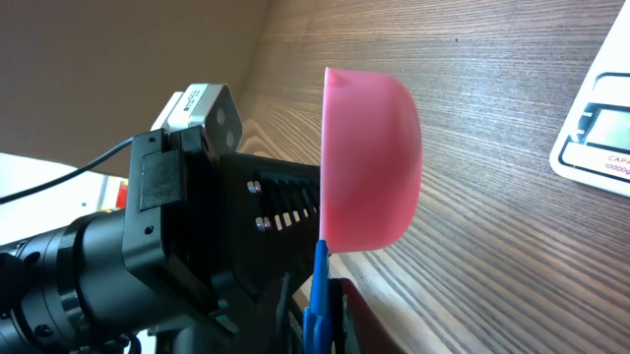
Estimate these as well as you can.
What's the depth to point (322, 321)? Give it in inches. Leave out the unit.
=> 3.0
Estimate the distance between the camera and point (111, 172). Give it in inches. Leave out the unit.
=> 28.7
Which one's nearer, point (565, 182) or point (102, 30)?
=> point (565, 182)
Given point (33, 149) and point (33, 238), return the one closer to the camera.
=> point (33, 238)
I want to know how far point (136, 325) is from point (322, 321). Give it in inches. Leave out the unit.
=> 3.8
